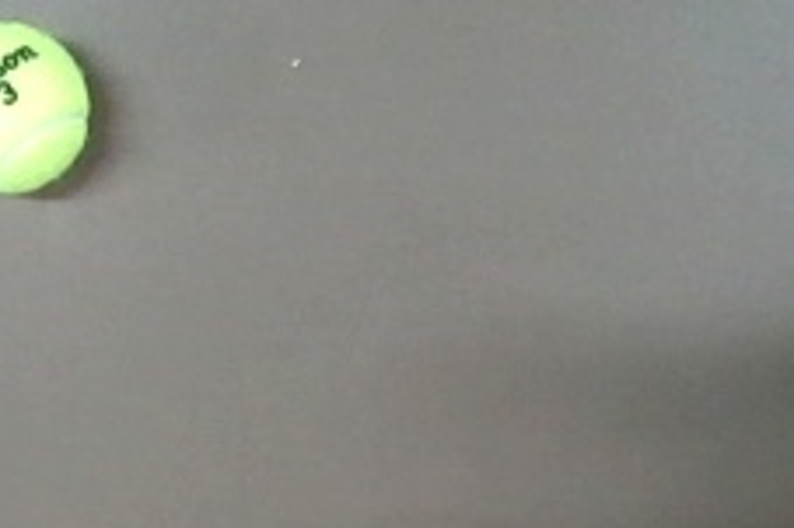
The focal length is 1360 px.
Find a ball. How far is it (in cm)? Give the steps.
Position in the image: (5, 106)
Edges: (5, 22), (5, 194)
Apparent span = 194 - 22 = 172 px
True span ~ 6.7 cm
Depth = focal length * true span / apparent span = 1360 * 6.7 / 172 = 53.0 cm
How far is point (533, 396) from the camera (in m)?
0.602
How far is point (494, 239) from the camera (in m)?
0.590
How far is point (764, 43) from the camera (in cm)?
57.5
